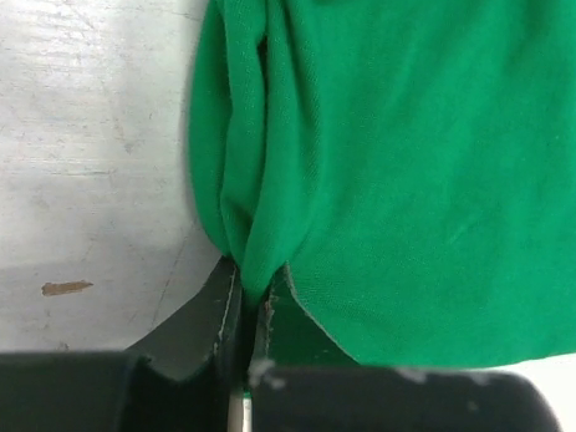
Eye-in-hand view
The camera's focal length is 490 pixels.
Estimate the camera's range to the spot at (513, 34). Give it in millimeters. It's about 177 millimeters away.
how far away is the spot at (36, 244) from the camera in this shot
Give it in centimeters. Close to 11.8 centimeters.
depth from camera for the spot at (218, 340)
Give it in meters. Depth: 0.083 meters.
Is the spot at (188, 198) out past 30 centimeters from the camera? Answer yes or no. no
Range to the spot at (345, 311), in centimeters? Roughly 16.7 centimeters from the viewpoint.
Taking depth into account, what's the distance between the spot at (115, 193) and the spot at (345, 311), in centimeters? About 8.5 centimeters, straight-line.
